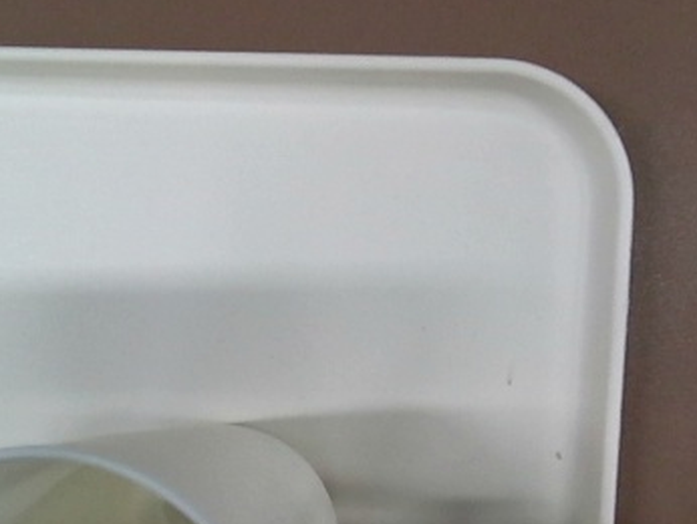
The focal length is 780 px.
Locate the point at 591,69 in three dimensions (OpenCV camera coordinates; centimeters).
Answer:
(6.1, -4.9, 19.3)

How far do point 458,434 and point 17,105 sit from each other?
0.146m

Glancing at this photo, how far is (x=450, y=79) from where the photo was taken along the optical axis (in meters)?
0.192

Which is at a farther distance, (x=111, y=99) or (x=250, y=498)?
(x=111, y=99)

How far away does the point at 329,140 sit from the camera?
20.1 centimetres

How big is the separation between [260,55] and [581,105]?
8.0 centimetres

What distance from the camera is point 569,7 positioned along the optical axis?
0.195 m

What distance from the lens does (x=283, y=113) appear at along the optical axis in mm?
204

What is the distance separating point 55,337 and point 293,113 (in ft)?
0.285

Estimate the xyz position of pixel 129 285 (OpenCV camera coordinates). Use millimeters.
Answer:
(-57, 6, 211)

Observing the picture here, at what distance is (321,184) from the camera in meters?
0.201

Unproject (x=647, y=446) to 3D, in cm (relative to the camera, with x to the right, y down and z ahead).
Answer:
(7.4, 4.6, 18.6)

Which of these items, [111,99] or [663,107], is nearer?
[663,107]

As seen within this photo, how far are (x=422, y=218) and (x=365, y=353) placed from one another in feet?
0.121

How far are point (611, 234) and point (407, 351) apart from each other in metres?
0.057

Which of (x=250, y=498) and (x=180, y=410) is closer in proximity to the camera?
(x=250, y=498)

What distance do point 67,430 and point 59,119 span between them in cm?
8.3

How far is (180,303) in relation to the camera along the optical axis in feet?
0.682

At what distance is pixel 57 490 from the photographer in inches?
7.25

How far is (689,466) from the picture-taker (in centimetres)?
18.4

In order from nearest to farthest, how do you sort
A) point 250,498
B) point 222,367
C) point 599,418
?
point 250,498 → point 599,418 → point 222,367

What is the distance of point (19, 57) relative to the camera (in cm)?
21.2

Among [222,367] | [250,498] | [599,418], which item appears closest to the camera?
[250,498]
